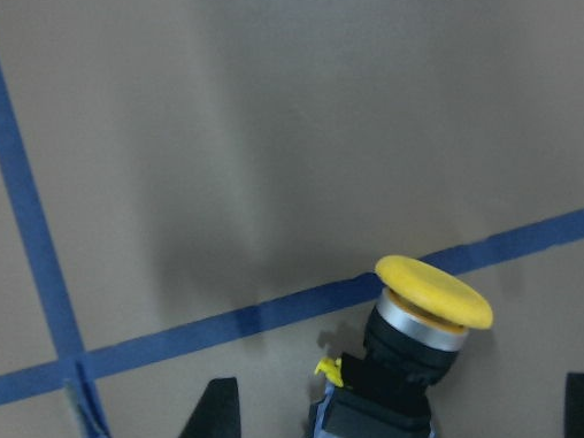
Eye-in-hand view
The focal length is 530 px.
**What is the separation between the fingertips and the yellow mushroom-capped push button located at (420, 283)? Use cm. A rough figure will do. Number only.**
3

